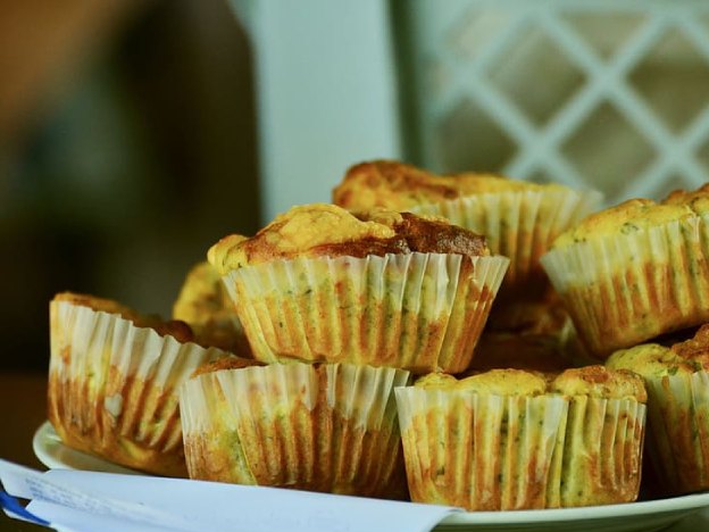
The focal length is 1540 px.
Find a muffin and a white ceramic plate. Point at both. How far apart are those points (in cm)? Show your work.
Muffin: pixel (360, 289), depth ≈ 42.5 cm
White ceramic plate: pixel (527, 521), depth ≈ 38.1 cm
Offset in the image plane ≈ 7.2 cm
Depth offset = 42.5 − 38.1 = 4.4 cm
Distance = √(offset in the image plane² + depth offset²) = √(7.2² + 4.4²) = 8.4 cm
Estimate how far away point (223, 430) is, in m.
0.422
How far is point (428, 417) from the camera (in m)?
0.409
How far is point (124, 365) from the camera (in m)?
0.460
